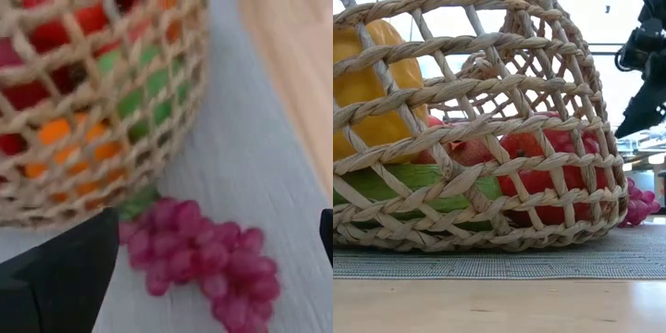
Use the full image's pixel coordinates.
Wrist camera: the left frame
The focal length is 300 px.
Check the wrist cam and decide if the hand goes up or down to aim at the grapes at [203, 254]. down
